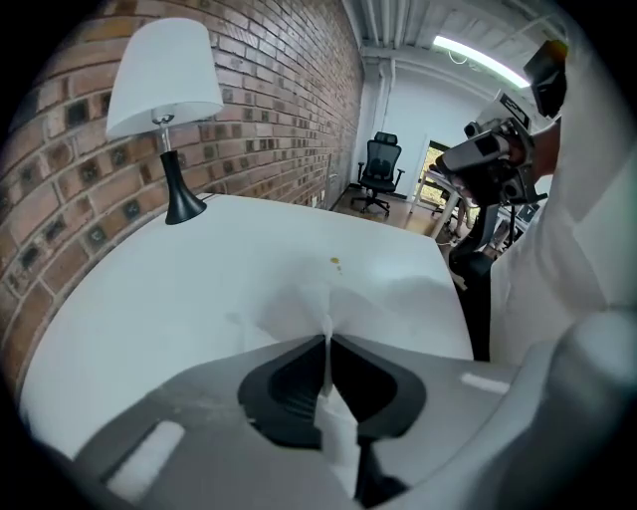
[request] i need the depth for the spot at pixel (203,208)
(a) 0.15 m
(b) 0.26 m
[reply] b
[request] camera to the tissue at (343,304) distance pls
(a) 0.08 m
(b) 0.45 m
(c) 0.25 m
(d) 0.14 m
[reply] d
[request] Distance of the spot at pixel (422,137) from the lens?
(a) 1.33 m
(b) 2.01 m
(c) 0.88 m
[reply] b
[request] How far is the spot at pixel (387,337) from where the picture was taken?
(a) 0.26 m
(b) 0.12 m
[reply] b
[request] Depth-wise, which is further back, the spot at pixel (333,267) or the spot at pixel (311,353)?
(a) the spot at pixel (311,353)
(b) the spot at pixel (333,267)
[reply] b
